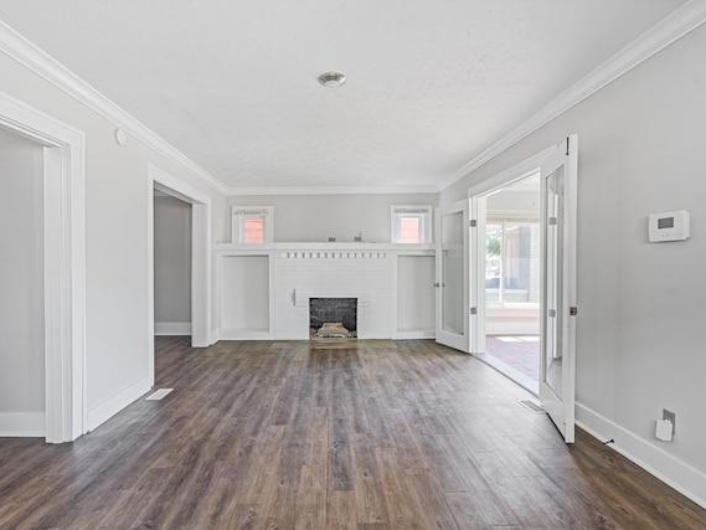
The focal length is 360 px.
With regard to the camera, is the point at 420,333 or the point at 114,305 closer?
the point at 114,305

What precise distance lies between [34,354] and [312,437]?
6.63ft

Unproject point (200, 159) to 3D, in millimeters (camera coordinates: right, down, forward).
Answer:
(-1831, -1262, 4273)

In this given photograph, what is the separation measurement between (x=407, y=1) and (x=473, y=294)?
12.3ft

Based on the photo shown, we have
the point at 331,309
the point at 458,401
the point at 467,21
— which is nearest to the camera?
the point at 467,21

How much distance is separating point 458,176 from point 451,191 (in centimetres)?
38

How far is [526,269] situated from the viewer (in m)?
6.60

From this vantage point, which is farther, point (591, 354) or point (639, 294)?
point (591, 354)

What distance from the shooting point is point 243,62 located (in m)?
2.23

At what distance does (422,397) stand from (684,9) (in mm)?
3022

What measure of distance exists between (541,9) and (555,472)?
2482 mm

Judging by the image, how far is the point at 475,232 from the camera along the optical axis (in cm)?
482

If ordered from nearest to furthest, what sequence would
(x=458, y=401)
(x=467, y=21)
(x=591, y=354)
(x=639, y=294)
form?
1. (x=467, y=21)
2. (x=639, y=294)
3. (x=591, y=354)
4. (x=458, y=401)

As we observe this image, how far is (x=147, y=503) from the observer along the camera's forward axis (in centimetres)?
179

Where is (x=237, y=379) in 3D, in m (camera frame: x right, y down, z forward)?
(-1.22, 1.20, 3.77)

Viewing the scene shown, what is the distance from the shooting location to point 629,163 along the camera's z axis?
232cm

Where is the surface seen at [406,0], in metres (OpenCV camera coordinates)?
(0.25, -1.25, 1.74)

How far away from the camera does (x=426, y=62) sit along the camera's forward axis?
2284 mm

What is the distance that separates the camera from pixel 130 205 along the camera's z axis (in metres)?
3.10

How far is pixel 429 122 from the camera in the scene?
10.7ft

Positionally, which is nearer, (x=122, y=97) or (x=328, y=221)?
(x=122, y=97)

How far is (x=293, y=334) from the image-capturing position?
5676mm

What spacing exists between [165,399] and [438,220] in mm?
4300
